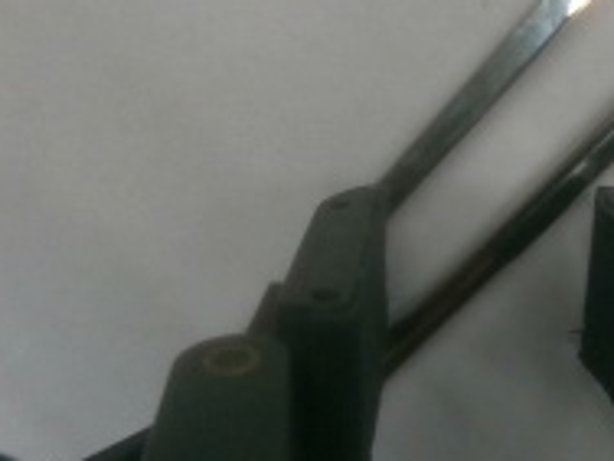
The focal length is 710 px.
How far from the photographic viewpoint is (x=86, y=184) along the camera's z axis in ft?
0.395

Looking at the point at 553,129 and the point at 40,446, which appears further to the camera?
the point at 40,446

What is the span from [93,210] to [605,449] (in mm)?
91

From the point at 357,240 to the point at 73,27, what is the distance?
0.212 feet

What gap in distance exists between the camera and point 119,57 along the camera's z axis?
117 mm

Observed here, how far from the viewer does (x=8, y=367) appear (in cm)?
12.7

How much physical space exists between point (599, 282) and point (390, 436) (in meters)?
0.047

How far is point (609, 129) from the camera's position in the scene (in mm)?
103

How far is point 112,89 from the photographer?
0.118m

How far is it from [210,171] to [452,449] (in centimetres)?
5.9

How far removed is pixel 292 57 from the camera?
111 mm

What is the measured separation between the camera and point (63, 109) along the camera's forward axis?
0.393ft

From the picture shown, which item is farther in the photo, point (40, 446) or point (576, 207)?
point (40, 446)

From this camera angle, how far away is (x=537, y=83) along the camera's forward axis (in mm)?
104

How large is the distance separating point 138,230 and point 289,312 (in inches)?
2.16

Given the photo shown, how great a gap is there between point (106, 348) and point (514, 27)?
0.083 meters

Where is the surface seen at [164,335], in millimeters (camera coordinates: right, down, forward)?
(-22, 17, 121)

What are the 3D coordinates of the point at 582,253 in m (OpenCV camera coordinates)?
(0.043, 0.004, 0.106)

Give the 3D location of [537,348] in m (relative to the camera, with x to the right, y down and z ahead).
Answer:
(0.037, 0.019, 0.109)

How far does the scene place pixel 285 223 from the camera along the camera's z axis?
0.115 m
